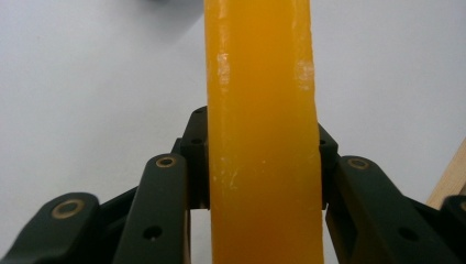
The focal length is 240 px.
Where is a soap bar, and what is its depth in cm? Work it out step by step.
Pixel: (264, 156)
Edges: (209, 133), (317, 130)
Span in the image = √((317 - 209)² + (133 - 130)²) = 108 px
True span ≈ 3.4 cm
Depth = focal length · true span / span in the image = 240 · 3.4 / 108 = 7.6 cm
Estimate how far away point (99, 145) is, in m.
0.193
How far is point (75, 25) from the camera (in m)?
0.214
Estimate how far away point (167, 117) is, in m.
0.200
